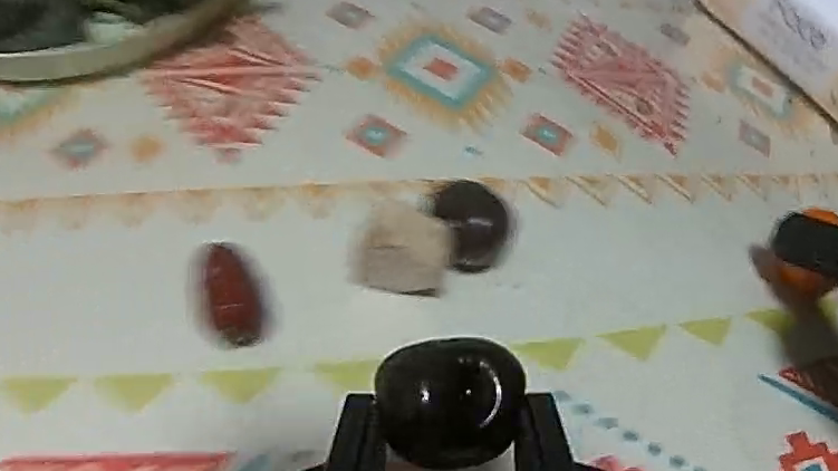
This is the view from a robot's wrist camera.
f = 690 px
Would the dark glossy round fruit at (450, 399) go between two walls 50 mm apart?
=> Yes
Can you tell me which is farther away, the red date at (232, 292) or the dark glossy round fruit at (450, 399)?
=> The red date
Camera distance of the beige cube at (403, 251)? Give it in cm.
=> 19 cm
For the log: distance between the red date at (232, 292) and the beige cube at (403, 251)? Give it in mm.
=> 48 mm
